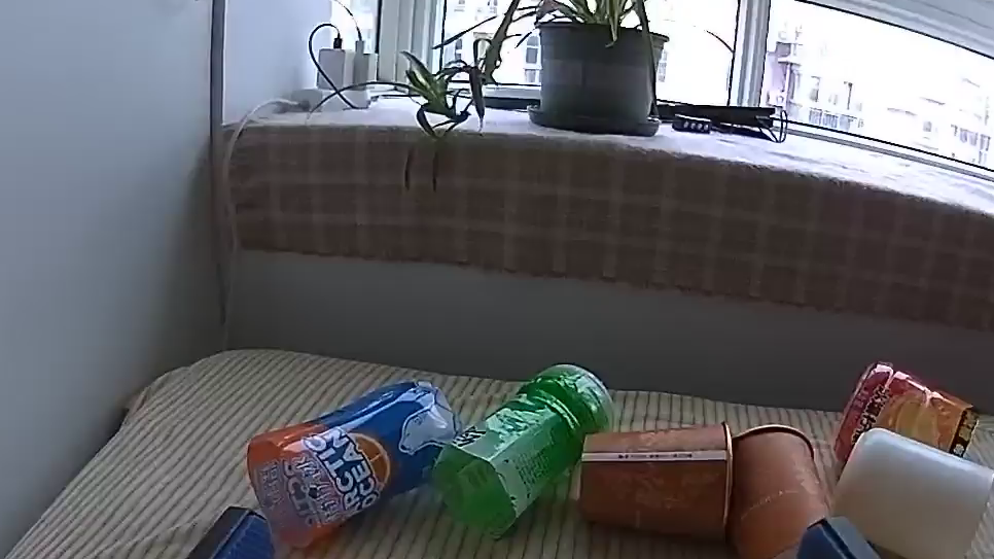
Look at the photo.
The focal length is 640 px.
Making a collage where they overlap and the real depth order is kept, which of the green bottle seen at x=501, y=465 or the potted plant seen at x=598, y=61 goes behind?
the potted plant
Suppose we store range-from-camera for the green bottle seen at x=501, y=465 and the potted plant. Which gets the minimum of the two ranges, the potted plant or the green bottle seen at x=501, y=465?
the green bottle
